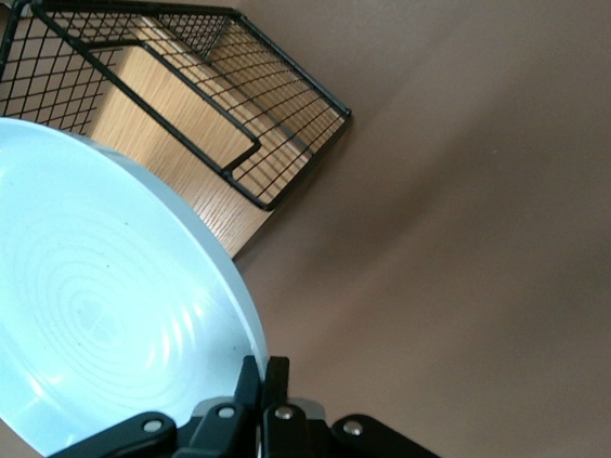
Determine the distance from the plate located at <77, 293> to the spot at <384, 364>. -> 44.0 centimeters
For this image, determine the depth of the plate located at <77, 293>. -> 18.3 centimeters
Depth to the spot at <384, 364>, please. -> 54.5 centimeters
